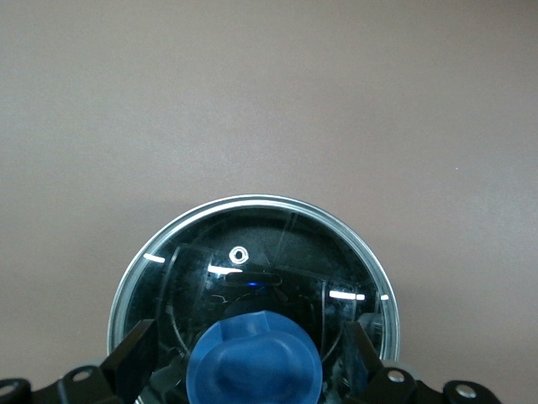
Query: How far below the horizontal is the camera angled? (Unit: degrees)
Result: 87
